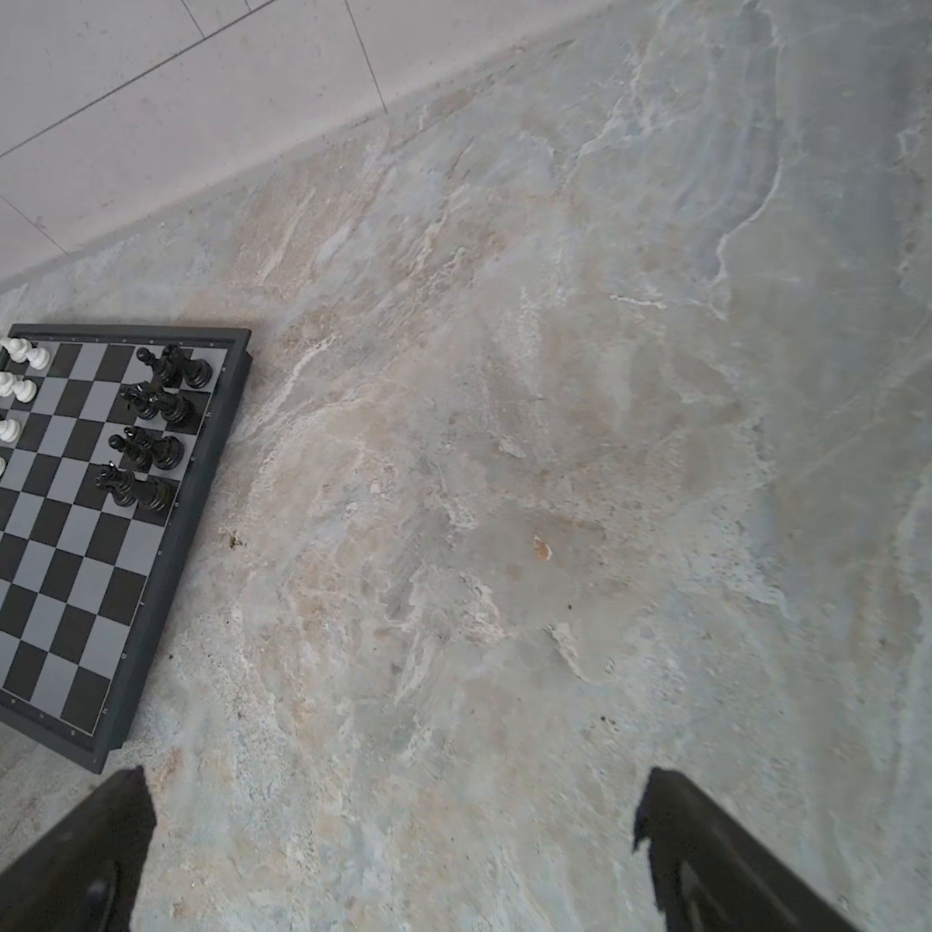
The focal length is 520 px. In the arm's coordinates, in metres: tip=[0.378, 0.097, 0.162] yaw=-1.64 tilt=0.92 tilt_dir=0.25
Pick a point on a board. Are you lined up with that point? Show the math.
Board: pixel (60, 525)
Going straight down, the gripper lands at: (521, 759)
Offset right in the image: about -0.287 m
Offset up in the image: about 0.132 m
Image right, in the arm's axes = (cos(yaw), sin(yaw)) = (cos(-1.64), sin(-1.64)) = (-0.069, -0.998)
Image up, in the arm's axes = (-sin(yaw), cos(yaw)) = (0.998, -0.069)
Move = offset right * image right + offset up * image up = -0.287 * (-0.069, -0.998) + 0.132 * (0.998, -0.069) = (0.152, 0.277) m
Target = tip + move = (0.378, 0.097) + (0.152, 0.277) = (0.530, 0.374) m
Length of the move = sqrt(0.152^2 + 0.277^2) = 0.316 m
Lined up (within 0.02 m)? 0.316 >= 0.02, so no
